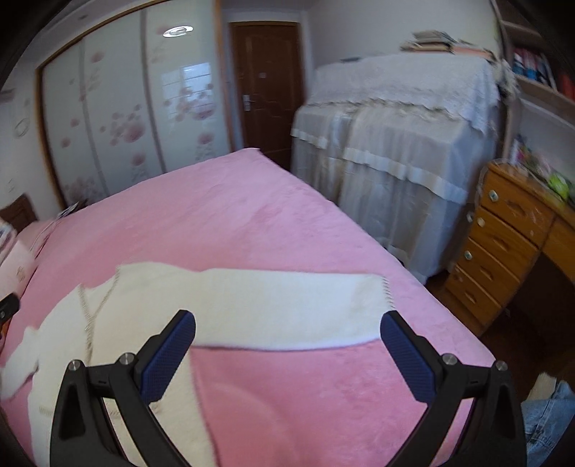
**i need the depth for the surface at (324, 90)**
136.0 cm

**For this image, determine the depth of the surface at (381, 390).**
24.4 cm

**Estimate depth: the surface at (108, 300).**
40.4 cm

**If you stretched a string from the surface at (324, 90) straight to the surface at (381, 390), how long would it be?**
180.1 cm

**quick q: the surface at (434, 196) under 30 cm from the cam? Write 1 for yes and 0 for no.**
0

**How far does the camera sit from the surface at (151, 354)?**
6.6 cm

